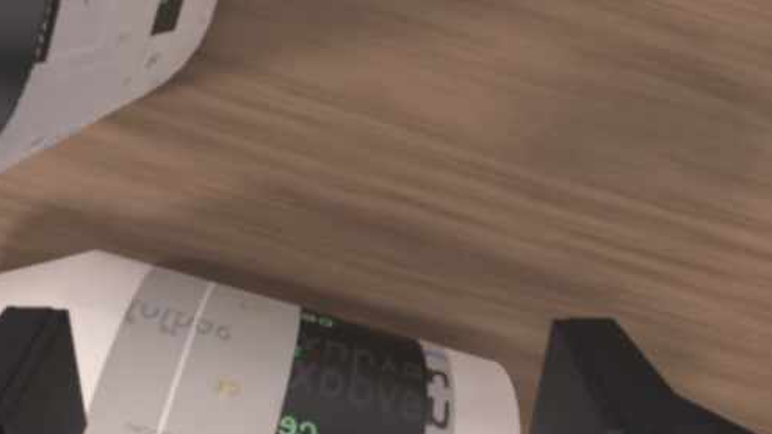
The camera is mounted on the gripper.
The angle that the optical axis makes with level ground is 71°.
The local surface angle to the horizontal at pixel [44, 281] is 78°.
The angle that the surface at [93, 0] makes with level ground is 90°.
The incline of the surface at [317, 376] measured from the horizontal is 59°.
